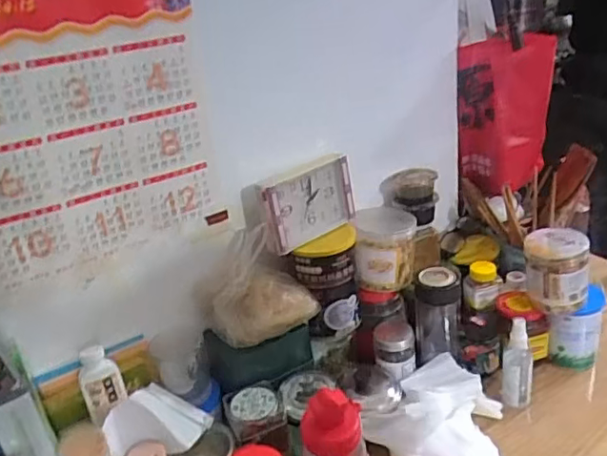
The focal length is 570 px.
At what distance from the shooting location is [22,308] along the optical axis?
2.136 ft

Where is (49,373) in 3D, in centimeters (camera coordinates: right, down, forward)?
(-30.8, 17.6, 68.4)

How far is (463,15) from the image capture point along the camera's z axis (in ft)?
3.308

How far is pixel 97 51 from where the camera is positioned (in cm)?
60.8

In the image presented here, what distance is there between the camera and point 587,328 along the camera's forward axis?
0.861 meters

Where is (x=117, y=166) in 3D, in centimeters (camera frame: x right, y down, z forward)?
(-21.5, -7.1, 65.7)

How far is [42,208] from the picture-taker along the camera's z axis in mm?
626

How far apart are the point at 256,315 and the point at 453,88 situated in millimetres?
584

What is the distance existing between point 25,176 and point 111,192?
9.5cm

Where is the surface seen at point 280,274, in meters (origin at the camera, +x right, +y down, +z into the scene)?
(-0.031, 0.063, 0.780)

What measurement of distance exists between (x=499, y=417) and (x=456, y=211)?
370mm

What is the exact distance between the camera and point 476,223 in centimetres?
103.1

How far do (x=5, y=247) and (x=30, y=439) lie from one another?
8.13 inches

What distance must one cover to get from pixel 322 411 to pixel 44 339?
0.342m

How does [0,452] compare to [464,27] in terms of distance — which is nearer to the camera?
[0,452]

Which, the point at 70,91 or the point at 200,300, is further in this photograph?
the point at 200,300

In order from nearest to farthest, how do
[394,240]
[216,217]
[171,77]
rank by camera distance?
[171,77], [216,217], [394,240]

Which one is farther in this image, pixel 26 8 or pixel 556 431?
pixel 556 431

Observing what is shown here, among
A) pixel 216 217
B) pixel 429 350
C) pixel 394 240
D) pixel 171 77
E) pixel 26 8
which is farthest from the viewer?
pixel 429 350

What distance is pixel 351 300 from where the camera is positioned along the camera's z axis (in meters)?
0.805

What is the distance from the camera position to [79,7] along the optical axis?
23.25 inches

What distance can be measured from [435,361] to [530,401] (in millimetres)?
143

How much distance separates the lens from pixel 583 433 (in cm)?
78.9
